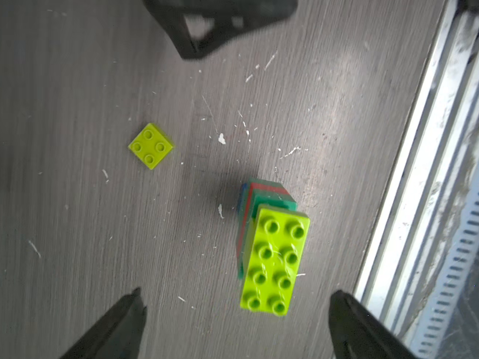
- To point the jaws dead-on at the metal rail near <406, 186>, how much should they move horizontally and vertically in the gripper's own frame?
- 19.5 centimetres to the right; 5.2 centimetres down
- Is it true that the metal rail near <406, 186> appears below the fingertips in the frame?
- no
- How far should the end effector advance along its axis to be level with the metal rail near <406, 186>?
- 17.5 centimetres
